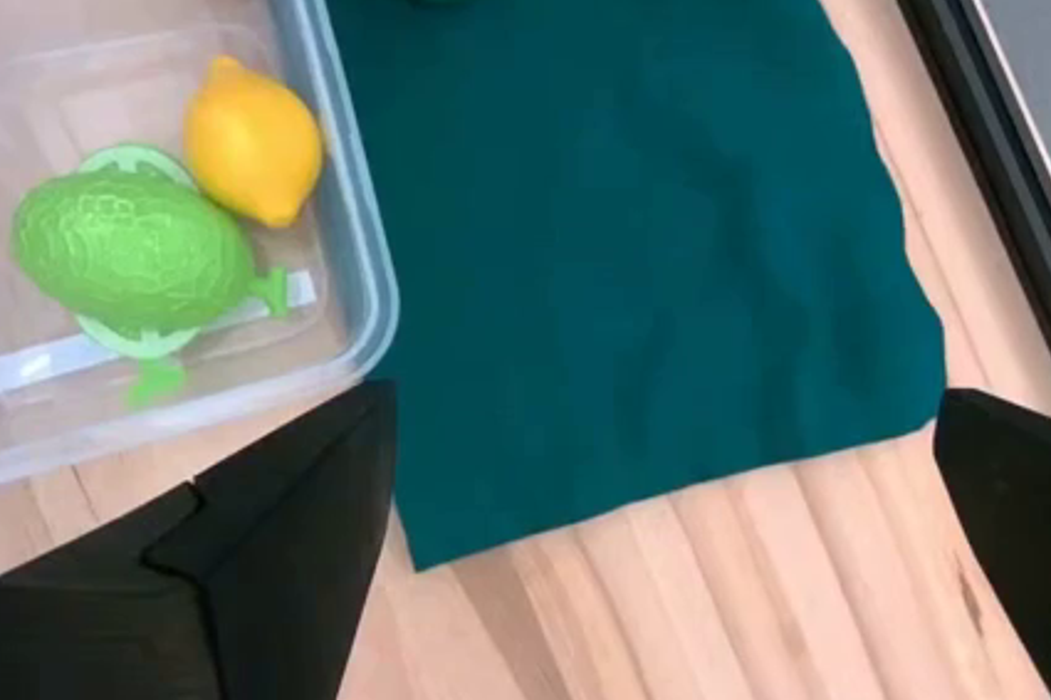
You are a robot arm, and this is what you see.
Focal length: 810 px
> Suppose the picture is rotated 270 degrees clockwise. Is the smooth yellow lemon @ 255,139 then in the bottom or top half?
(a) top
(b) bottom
b
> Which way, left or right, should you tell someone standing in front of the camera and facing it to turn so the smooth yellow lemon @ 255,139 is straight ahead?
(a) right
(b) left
a
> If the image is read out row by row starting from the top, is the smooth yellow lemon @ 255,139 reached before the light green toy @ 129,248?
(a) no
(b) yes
b
